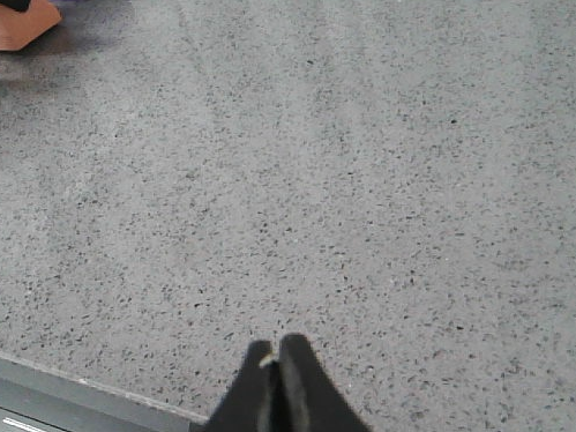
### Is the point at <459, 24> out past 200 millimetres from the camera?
yep

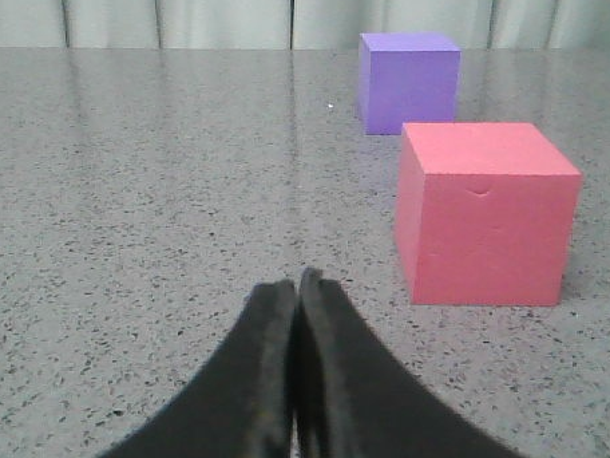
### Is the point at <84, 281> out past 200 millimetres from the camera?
yep

